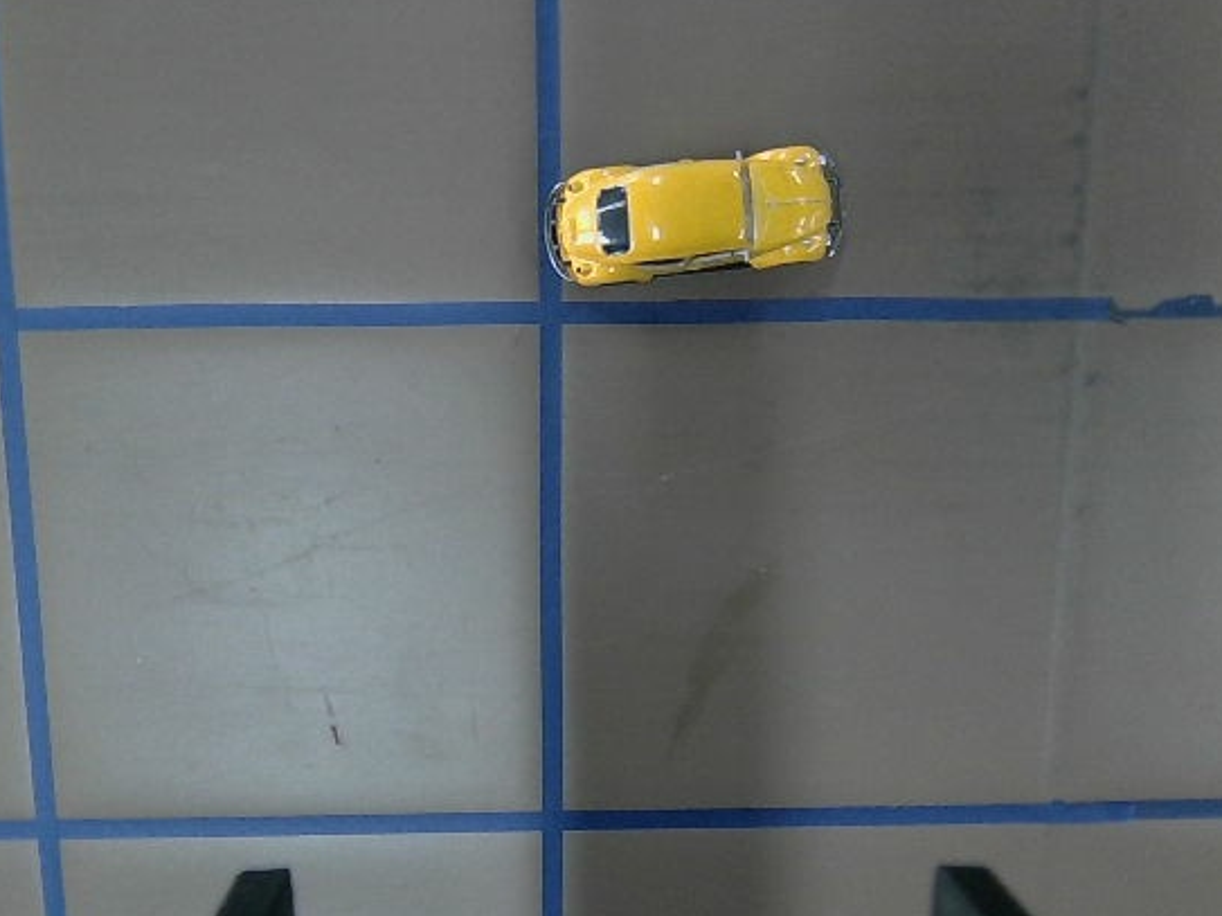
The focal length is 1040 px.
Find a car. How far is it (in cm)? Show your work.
Pixel: (620, 226)
Edge pixels: (545, 232), (839, 200)
Apparent size = √((839 − 545)² + (232 − 200)²) = 296 px
Real size ≈ 12.3 cm
Distance from the camera = focal length × real size ÷ apparent size = 1040 × 12.3 ÷ 296 = 43.2 cm
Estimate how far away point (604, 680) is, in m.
0.493
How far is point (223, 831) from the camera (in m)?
0.502
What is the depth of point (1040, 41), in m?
0.449
